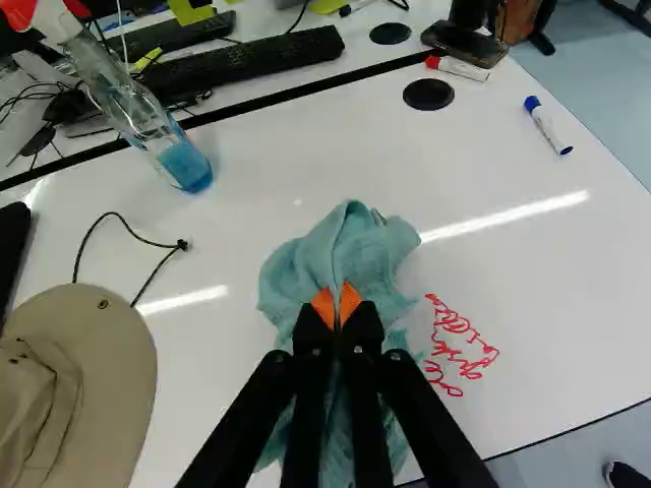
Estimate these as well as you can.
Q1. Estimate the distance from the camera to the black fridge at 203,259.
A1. Can't see any black fridge.

Q2. How far into the scene is the surface at 315,420, counting from the camera?
A2. ~9.5cm.

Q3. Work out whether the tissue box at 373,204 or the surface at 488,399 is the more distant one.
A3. Not found.

Q4. Does the photo show a spray bottle? Return a boolean.
A4. True

Q5. What distance separates the keyboard at 235,66 from the camera?
A5. ~49.3cm.

